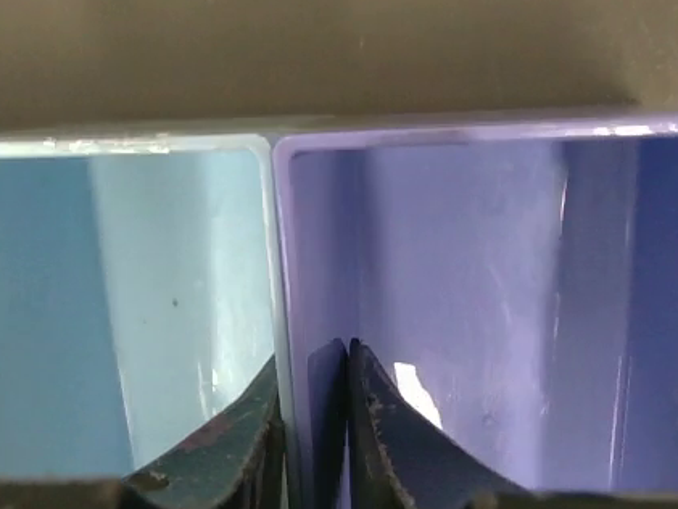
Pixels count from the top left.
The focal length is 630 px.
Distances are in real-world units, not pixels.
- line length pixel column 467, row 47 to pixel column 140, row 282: 4.2 in.
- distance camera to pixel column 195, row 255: 6.8 in.
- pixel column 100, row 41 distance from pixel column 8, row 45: 1.1 in.
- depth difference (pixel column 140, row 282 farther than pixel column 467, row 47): 1.1 in.
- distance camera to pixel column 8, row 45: 6.6 in.
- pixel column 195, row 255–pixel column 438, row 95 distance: 3.0 in.
